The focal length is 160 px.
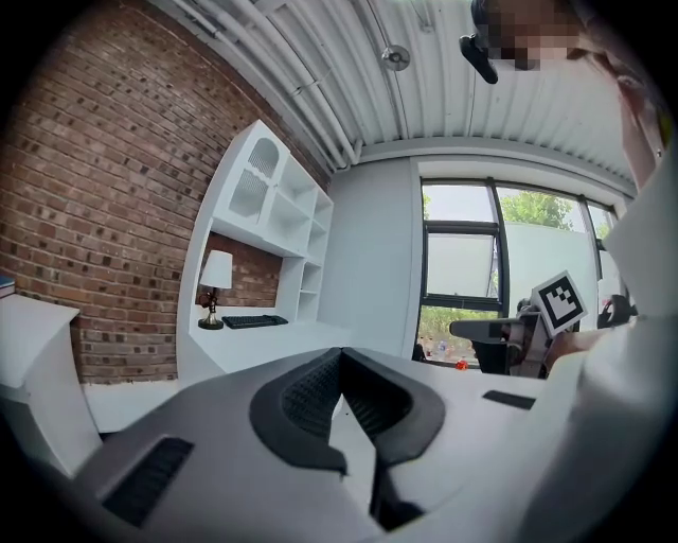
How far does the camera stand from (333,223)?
1.781 meters

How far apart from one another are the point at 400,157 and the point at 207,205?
205.2 centimetres

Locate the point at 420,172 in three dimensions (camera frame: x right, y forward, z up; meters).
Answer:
(1.010, 1.686, 1.214)

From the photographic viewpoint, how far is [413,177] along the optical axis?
1538mm

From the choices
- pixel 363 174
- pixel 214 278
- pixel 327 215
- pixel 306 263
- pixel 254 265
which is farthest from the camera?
pixel 363 174

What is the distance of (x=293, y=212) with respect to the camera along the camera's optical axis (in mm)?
1155

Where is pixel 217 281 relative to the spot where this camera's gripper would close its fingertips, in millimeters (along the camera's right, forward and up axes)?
(-572, 535, -1)

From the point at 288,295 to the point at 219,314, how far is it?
1.647 feet

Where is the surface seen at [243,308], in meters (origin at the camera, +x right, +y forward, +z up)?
(-0.640, 0.969, -0.256)

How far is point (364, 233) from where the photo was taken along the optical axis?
5.284ft

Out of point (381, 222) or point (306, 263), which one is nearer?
point (306, 263)

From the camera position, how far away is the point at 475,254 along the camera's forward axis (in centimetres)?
144.9

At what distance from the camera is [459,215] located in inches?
60.89

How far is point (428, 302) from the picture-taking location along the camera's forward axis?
1.521m

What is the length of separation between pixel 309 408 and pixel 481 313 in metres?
1.963

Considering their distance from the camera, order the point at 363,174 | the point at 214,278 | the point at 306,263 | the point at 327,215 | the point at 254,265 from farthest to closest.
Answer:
1. the point at 363,174
2. the point at 327,215
3. the point at 306,263
4. the point at 254,265
5. the point at 214,278

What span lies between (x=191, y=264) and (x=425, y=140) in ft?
7.849

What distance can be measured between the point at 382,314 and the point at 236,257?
1256 millimetres

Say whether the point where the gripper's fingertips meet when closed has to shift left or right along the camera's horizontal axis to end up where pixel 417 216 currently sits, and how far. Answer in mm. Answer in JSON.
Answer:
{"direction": "right", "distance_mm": 775}

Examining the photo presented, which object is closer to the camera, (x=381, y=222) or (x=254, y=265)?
(x=254, y=265)

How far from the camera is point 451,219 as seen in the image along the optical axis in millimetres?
1576

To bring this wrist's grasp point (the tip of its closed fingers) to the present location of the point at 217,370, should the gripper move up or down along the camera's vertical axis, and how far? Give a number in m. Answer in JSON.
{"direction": "down", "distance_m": 0.244}

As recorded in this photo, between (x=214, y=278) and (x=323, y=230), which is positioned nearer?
(x=214, y=278)

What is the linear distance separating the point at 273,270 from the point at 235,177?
0.815 m

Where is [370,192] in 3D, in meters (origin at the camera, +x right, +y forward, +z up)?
(0.361, 1.707, 0.886)

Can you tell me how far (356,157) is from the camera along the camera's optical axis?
1607 mm

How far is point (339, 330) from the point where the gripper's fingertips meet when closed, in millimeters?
1154
